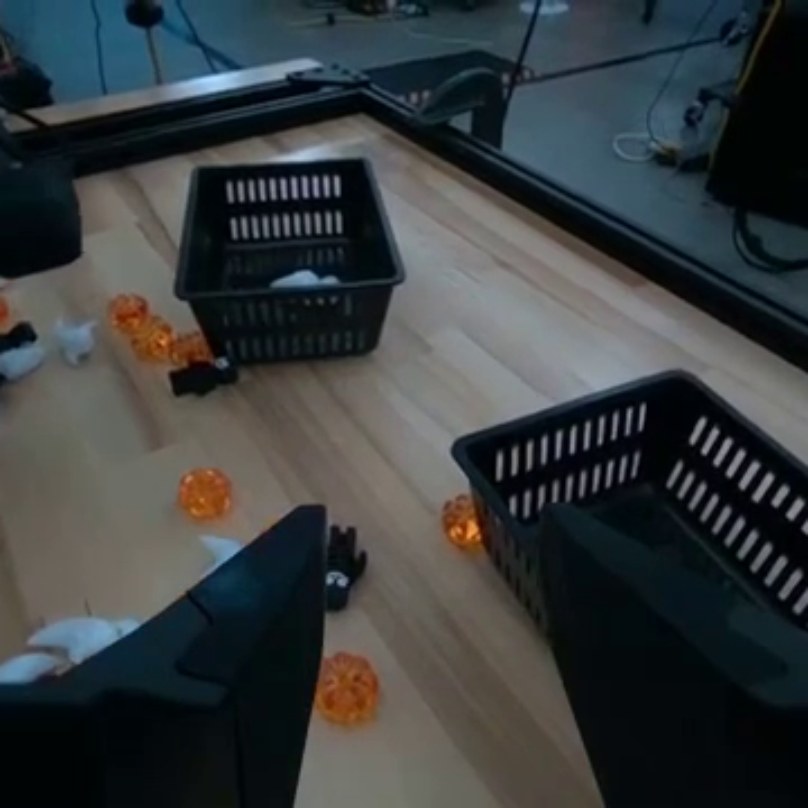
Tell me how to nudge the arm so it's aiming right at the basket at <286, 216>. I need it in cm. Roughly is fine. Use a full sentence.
The alignment correction needed for the basket at <286, 216> in the gripper's frame is 6 centimetres left and 1 centimetre up.
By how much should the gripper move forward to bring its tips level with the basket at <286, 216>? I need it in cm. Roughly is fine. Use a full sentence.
Along the gripper's pointing direction, the basket at <286, 216> lies ahead of the fingertips by 37 centimetres.
